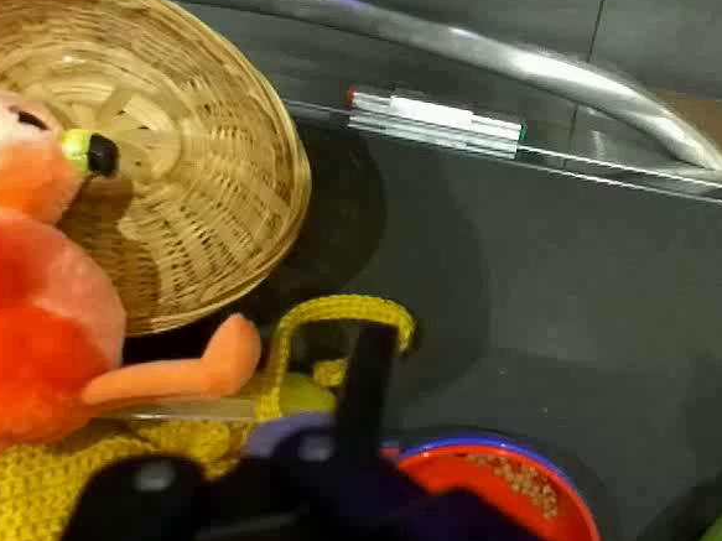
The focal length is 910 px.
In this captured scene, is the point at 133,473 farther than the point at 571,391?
No

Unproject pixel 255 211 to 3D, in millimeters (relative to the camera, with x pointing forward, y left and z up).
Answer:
(473, 52, 30)

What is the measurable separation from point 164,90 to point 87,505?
0.40 meters

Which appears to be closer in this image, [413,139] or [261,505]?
[261,505]

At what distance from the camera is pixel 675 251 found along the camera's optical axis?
464 mm

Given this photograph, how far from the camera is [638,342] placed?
483mm

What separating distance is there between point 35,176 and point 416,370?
21.6cm

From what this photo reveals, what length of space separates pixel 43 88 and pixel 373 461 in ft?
1.39

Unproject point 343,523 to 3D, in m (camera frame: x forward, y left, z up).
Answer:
(0.101, 0.002, -0.028)

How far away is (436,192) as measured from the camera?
474 mm

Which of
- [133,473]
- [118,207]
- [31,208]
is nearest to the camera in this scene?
[133,473]

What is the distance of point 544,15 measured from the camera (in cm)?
126.6

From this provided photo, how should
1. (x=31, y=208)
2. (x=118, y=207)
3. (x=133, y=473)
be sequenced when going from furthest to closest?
(x=118, y=207), (x=31, y=208), (x=133, y=473)

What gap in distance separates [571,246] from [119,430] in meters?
0.25

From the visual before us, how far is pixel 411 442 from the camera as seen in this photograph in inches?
20.51

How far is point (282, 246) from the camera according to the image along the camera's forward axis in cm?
46.1

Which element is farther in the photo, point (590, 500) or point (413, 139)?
point (590, 500)

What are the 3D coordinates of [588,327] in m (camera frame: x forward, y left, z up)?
(0.484, -0.124, -0.031)

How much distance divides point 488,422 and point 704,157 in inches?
8.22

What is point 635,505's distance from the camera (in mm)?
514

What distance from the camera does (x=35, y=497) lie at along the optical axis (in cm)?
47.8

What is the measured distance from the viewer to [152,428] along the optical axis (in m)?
0.48

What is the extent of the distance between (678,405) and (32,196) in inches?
13.77
